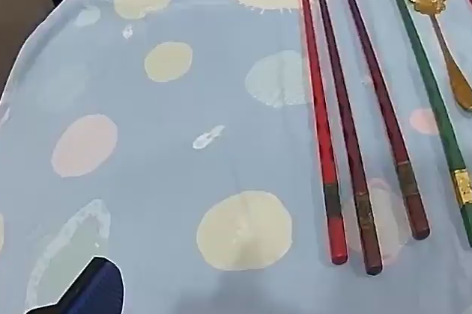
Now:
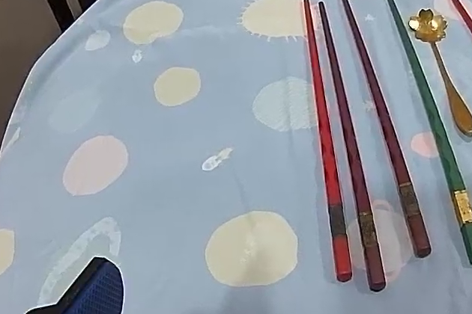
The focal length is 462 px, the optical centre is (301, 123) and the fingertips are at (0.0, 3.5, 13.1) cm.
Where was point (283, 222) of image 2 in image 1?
[277, 203]
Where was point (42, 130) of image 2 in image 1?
[31, 110]
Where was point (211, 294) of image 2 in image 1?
[204, 277]
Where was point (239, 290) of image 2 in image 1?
[232, 274]
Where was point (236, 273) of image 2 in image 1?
[229, 255]
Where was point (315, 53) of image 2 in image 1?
[310, 26]
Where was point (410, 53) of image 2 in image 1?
[408, 26]
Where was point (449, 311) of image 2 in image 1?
[450, 295]
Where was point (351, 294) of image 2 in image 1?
[347, 277]
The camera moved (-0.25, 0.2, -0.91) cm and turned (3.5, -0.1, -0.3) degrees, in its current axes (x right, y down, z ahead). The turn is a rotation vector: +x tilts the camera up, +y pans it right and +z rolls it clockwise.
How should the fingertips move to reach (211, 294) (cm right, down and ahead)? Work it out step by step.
Match in image 1: (204, 277)
Lens distortion: too large to triangulate
Depth by eye ~ 20.2 cm
Right of the camera ~ -4.2 cm
Down from the camera ~ 7.9 cm
Offset = (right, down, depth) - fingertips = (-4.2, 7.9, 20.2) - (0.0, 3.5, 13.1) = (-4.2, 4.4, 7.1) cm
Would the fingertips close on that exact spot? no
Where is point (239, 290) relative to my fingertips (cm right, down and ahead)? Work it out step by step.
Match in image 1: (232, 274)
Lens distortion: too large to triangulate
Depth by eye ~ 20.4 cm
Right of the camera ~ -2.9 cm
Down from the camera ~ 7.8 cm
Offset = (right, down, depth) - fingertips = (-2.9, 7.8, 20.4) - (0.0, 3.5, 13.1) = (-2.9, 4.3, 7.3) cm
Would the fingertips close on that exact spot? no
